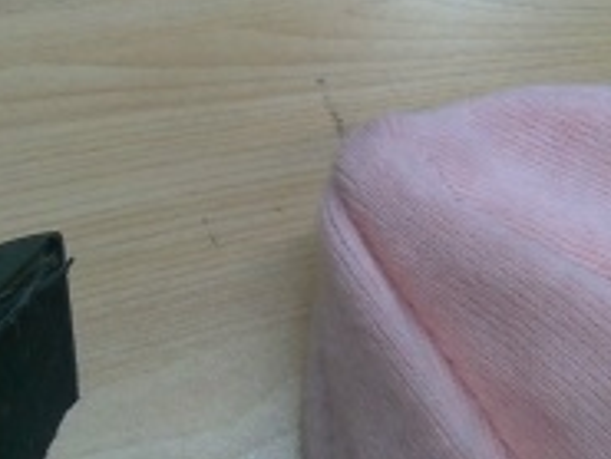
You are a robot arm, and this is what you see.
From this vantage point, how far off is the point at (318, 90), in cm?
20.9 cm
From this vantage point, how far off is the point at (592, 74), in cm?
22.5 cm
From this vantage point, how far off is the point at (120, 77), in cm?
20.3 cm
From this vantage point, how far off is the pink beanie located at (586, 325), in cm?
13.5 cm
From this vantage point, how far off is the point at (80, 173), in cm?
18.6 cm
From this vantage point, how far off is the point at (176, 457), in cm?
15.2 cm
